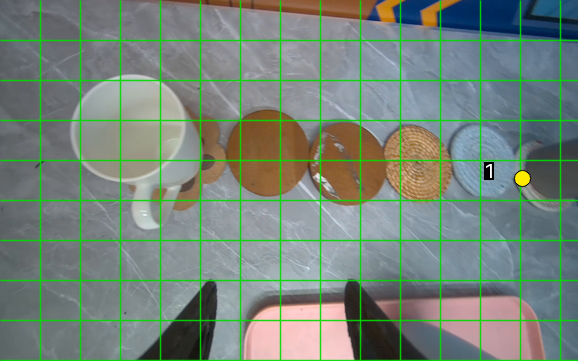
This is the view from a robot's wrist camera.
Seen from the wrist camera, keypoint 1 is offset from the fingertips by 369 mm right.
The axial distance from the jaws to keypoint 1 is 208 mm.
